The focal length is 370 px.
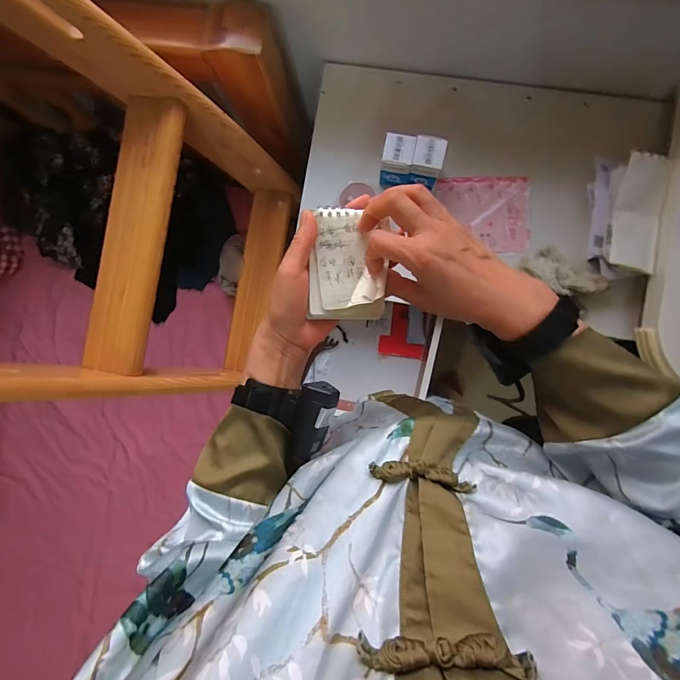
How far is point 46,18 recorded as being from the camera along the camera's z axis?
1.221ft

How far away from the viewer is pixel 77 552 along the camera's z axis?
0.96 metres

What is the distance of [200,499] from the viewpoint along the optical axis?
32.5 centimetres

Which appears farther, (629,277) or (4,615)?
(4,615)

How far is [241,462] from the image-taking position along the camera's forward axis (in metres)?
0.34

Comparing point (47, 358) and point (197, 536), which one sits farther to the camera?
point (47, 358)

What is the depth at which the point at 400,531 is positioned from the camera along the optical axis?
24.8 cm

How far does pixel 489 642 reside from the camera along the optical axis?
18.4 centimetres

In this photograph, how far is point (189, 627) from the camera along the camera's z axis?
20.0 centimetres

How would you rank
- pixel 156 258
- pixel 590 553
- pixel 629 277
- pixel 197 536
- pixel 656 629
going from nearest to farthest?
pixel 656 629
pixel 590 553
pixel 197 536
pixel 156 258
pixel 629 277

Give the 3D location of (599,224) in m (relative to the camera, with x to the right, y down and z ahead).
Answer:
(0.407, -0.181, 0.582)

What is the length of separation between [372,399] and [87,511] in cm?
90.1

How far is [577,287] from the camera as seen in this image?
1.902 feet

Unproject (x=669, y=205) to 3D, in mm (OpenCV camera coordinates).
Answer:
(493, -202, 555)

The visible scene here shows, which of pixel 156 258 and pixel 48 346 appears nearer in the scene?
pixel 156 258

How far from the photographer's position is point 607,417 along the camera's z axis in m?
0.28

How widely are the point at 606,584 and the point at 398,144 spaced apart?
56.1cm

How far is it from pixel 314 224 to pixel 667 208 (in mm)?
566

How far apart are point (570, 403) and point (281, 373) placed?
0.25m

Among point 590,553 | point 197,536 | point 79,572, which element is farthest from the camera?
point 79,572

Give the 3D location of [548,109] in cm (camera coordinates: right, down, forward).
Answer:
(36.3, -40.0, 64.4)

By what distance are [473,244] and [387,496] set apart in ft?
0.70

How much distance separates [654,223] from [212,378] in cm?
71.3
